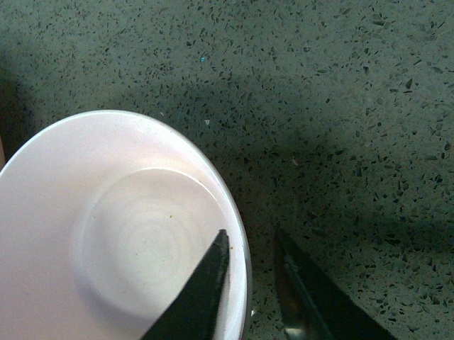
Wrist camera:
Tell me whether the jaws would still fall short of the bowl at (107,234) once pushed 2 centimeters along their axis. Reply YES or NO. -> YES
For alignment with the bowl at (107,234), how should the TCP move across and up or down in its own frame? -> It's 2.7 inches to the left and 1.2 inches down in the gripper's frame.
